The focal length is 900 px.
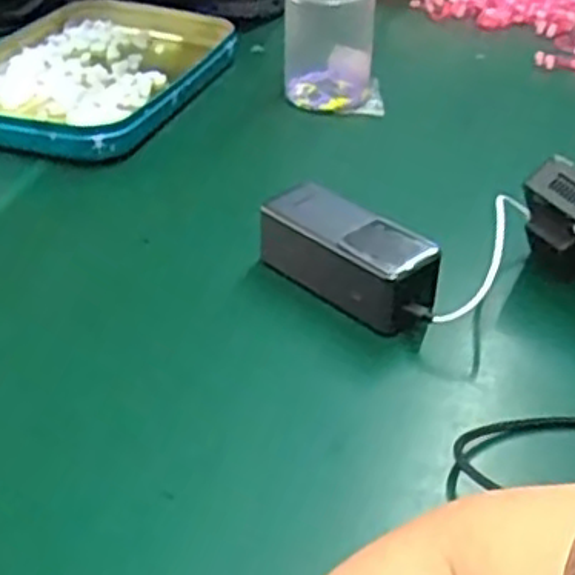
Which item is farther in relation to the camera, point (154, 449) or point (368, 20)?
point (368, 20)

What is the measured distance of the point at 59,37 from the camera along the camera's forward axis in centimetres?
104.7

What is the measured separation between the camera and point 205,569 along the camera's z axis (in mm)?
458

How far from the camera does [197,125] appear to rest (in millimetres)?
875

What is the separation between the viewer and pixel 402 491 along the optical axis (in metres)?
0.51

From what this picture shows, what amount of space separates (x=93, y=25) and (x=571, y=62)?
0.56 meters

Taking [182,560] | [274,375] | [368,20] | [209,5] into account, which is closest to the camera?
[182,560]

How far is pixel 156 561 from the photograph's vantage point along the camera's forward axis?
45.9 centimetres

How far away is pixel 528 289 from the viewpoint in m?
0.67

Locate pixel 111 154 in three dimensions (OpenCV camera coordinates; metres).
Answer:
(-0.160, -0.120, 0.811)

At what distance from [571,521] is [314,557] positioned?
163 mm

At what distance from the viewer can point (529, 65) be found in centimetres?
105.4

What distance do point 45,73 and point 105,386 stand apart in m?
0.53

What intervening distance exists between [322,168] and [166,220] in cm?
16.6

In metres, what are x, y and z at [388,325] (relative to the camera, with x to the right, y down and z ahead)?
(0.069, 0.026, 0.617)

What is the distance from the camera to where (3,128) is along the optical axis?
820 millimetres

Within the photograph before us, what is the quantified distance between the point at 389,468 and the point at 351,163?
0.41m

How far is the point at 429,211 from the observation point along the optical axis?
0.83 m

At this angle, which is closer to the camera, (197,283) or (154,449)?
(154,449)

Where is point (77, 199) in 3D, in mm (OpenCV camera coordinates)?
(-180, -76, 768)

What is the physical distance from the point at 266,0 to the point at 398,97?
290 millimetres

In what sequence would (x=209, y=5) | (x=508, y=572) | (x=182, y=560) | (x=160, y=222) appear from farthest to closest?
(x=209, y=5) → (x=160, y=222) → (x=182, y=560) → (x=508, y=572)
